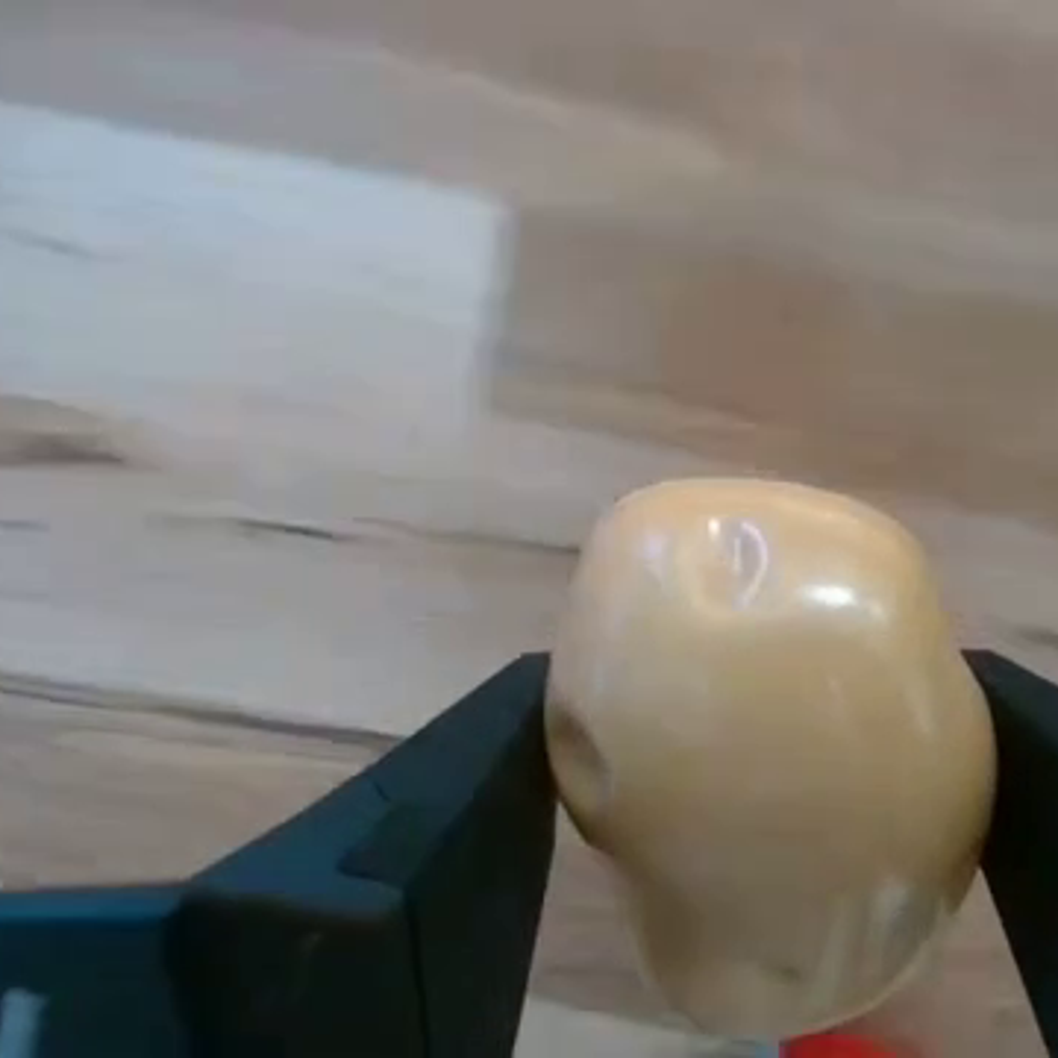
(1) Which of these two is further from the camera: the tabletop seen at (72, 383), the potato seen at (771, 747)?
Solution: The tabletop.
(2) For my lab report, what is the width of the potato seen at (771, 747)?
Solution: 40mm.
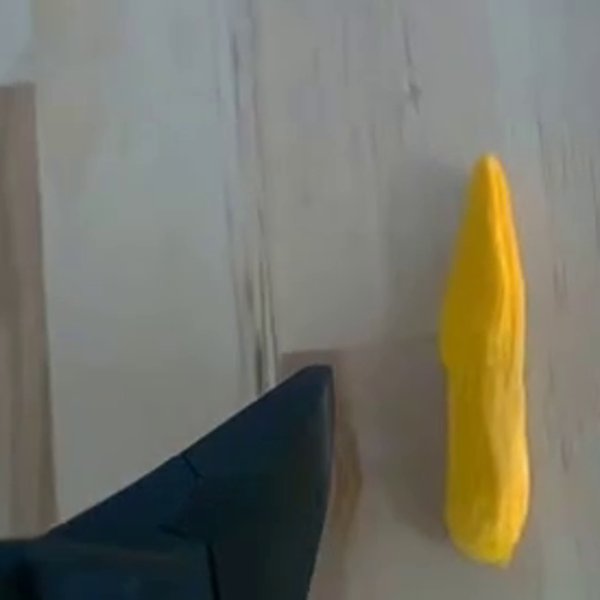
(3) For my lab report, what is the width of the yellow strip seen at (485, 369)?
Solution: 14mm.
